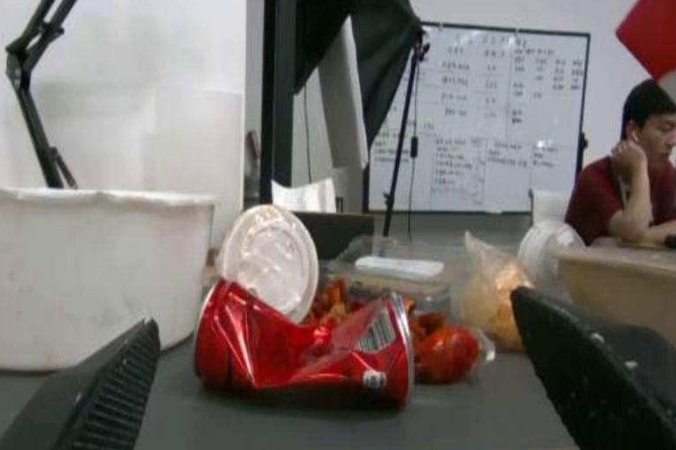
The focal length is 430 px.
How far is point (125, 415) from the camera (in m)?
0.101
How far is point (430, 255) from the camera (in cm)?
57.0
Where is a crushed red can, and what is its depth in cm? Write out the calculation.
Position in the image: (251, 348)
Edges: (196, 331), (411, 350)
Apparent size = √((411 - 196)² + (350 - 331)²) = 216 px
Real size ≈ 12.7 cm
Depth = focal length · real size / apparent size = 430 · 12.7 / 216 = 25.3 cm
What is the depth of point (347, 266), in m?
0.575
